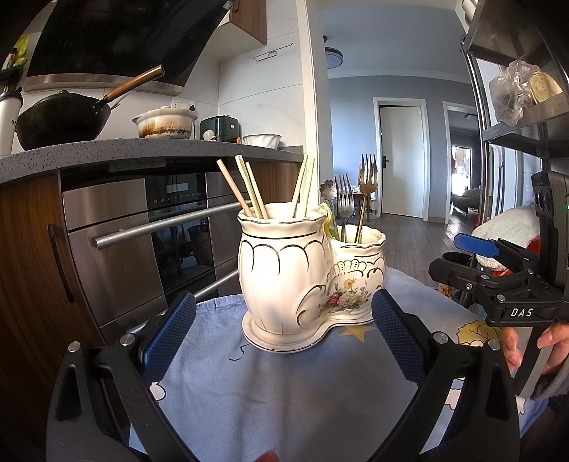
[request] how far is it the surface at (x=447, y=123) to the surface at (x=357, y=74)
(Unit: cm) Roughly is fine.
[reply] 176
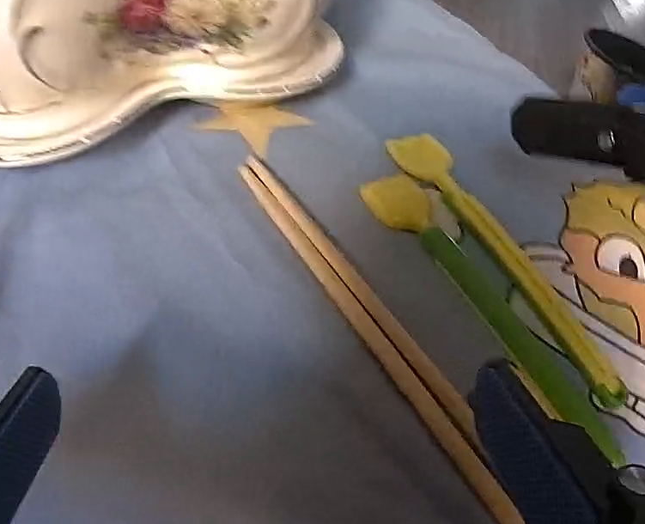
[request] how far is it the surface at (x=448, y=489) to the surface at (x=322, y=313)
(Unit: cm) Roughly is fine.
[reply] 7
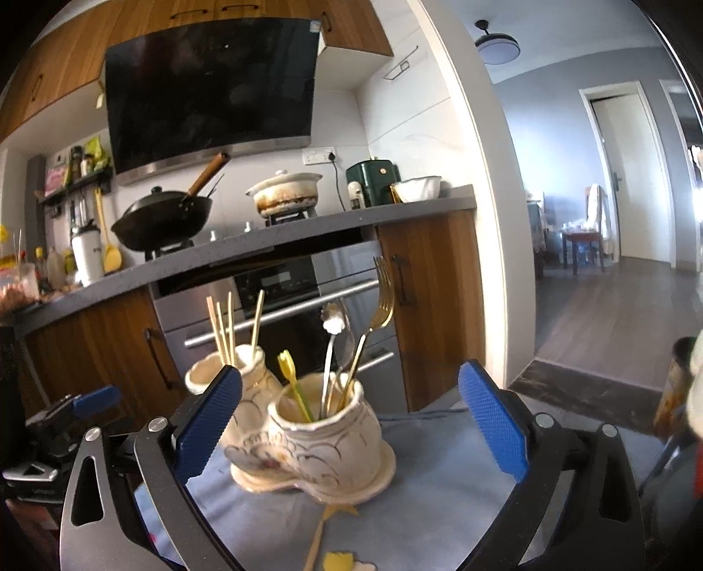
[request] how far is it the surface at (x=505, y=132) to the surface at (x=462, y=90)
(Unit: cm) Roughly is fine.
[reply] 28
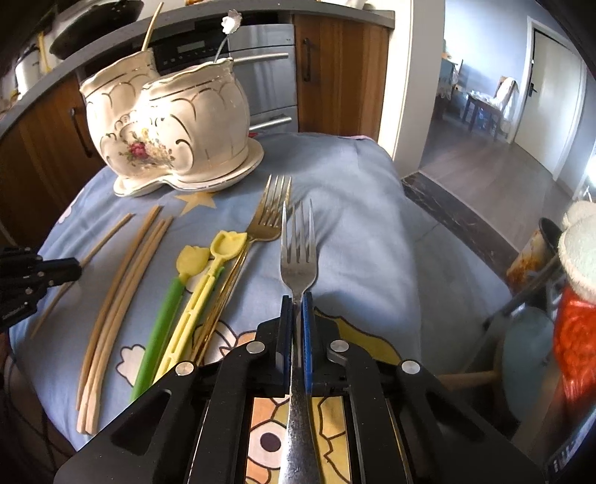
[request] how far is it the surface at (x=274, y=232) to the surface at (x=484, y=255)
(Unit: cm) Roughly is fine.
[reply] 102
